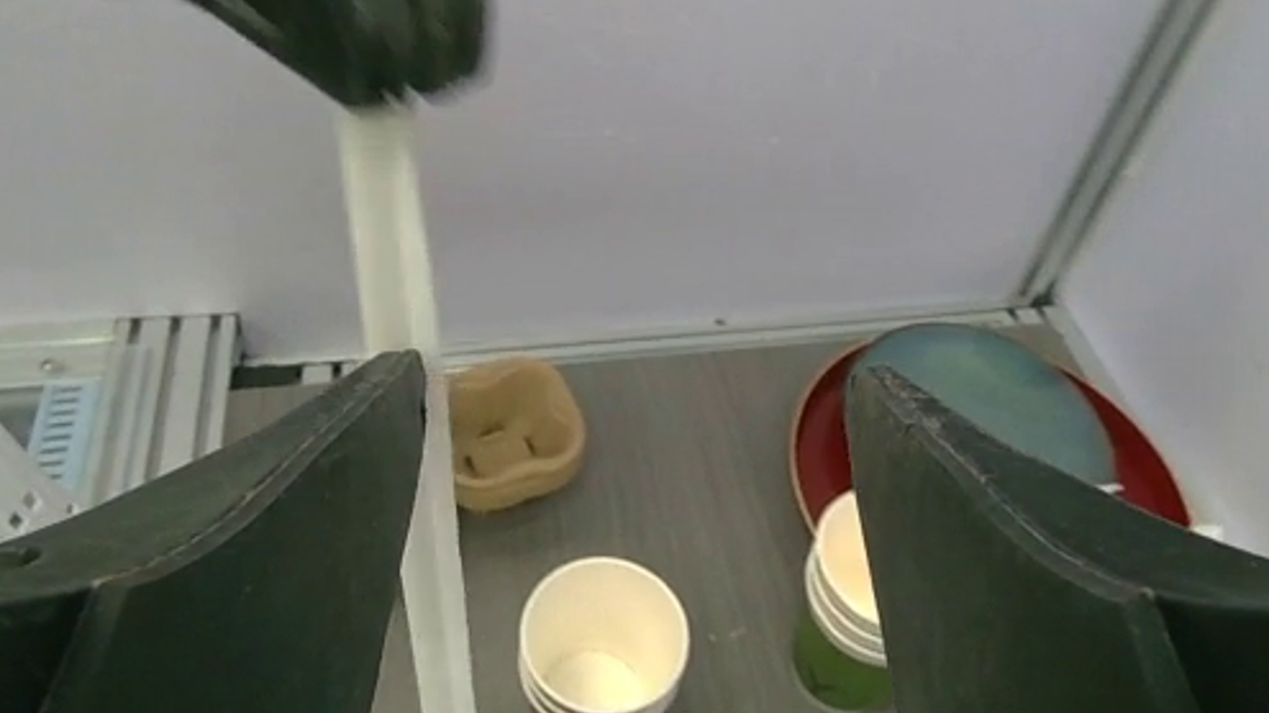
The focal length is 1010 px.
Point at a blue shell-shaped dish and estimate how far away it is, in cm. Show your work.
Location: (972, 370)
Opposite edges: (893, 332), (1109, 444)
Span in pixels = √((1109 - 893)² + (444 - 332)²) = 243 px
True span ≈ 18.5 cm
Distance = focal length · true span / span in pixels = 1010 · 18.5 / 243 = 76.9 cm
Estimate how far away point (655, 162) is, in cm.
77.9
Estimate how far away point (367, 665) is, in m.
0.122
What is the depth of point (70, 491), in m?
0.672
